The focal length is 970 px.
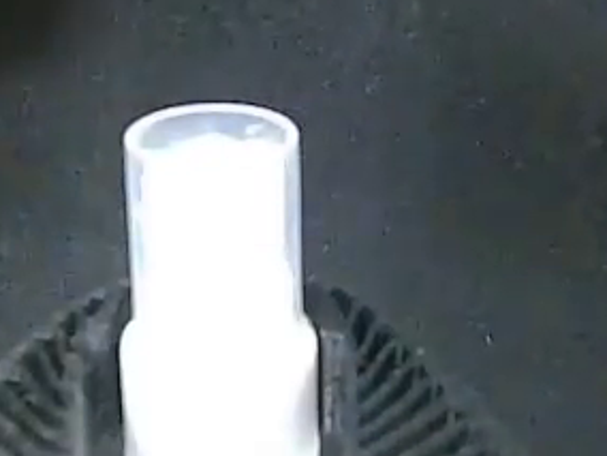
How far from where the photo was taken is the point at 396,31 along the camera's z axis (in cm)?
23.3

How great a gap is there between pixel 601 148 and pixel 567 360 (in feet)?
0.17

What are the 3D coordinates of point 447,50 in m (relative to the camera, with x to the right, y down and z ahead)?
(0.035, -0.043, 0.234)

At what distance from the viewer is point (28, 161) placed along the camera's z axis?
0.743 feet

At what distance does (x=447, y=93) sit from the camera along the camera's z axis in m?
0.23

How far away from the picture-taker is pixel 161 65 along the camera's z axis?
0.23 meters

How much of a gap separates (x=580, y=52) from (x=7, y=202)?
0.468 ft

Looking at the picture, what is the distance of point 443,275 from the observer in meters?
0.24

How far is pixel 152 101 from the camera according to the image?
0.23 meters

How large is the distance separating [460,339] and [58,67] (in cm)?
11.7

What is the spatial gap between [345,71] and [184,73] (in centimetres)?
3.8

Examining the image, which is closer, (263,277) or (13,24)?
(263,277)

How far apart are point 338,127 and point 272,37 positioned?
0.087 ft

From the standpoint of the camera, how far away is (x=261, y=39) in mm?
227

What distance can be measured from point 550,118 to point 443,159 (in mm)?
29

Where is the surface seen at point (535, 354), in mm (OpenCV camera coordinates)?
(58, 31, 244)

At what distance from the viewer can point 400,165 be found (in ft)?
0.77

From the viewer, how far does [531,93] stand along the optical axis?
238mm

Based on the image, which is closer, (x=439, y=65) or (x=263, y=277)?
(x=263, y=277)

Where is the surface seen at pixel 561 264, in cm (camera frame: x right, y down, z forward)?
(6.3, 0.9, 24.2)

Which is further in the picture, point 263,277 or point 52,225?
point 52,225
